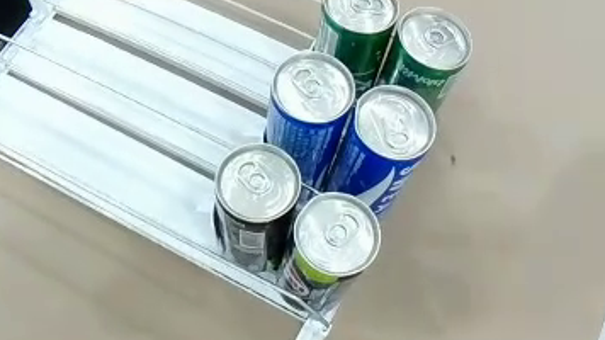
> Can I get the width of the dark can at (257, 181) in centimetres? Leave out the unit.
5
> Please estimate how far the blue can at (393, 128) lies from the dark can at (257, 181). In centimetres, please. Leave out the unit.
9
